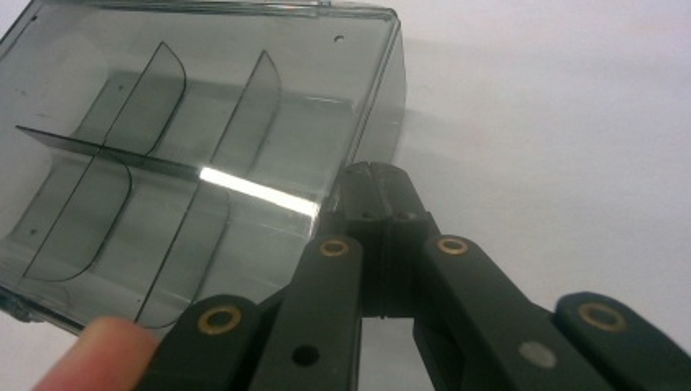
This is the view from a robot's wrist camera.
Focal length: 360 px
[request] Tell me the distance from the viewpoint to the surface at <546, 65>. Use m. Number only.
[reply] 0.147
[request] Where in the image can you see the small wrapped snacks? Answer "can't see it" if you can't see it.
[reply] can't see it
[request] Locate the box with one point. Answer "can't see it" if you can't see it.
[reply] <163, 163>
